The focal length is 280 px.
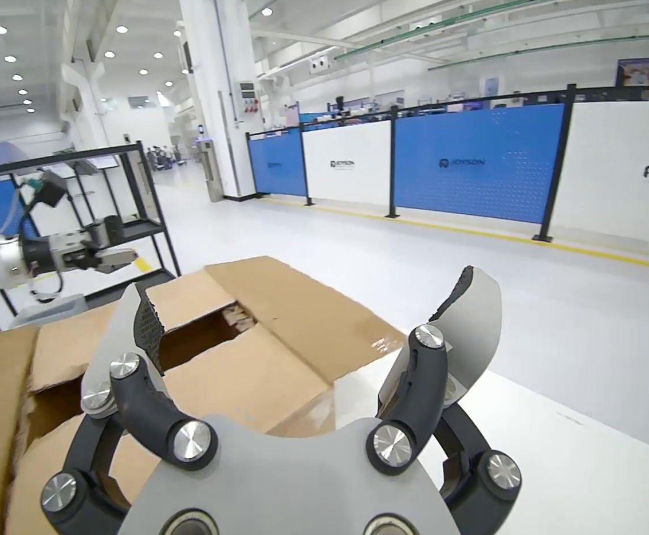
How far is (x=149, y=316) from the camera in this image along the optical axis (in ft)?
0.327

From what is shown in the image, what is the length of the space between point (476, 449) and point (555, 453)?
14.07 inches

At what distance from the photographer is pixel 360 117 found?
10.023 ft

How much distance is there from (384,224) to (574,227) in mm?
1620

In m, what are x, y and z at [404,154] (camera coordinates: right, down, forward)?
(0.842, -1.207, 2.953)

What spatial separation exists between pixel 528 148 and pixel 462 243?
0.963 m

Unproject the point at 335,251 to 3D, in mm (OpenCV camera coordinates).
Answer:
(71, -130, 2450)

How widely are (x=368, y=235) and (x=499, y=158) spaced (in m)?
1.350

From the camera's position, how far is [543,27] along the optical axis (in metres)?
3.282

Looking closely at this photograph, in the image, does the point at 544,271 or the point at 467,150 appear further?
the point at 467,150

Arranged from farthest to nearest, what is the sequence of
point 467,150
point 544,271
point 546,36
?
point 546,36
point 467,150
point 544,271

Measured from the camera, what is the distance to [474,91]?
159.62 inches

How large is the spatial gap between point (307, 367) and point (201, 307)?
166 mm

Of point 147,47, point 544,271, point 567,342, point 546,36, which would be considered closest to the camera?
point 567,342

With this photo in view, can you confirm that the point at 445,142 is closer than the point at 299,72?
Yes

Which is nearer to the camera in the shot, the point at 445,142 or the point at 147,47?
the point at 445,142

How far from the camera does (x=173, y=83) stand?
4636mm

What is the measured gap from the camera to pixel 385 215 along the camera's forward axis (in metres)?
3.296

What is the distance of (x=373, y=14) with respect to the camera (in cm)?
413.6

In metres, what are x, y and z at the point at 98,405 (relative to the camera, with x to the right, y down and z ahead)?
(-0.062, 0.038, 0.069)

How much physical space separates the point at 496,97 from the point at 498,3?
2519mm

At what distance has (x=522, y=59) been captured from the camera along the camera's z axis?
3561mm

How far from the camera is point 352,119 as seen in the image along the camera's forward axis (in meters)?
3.164
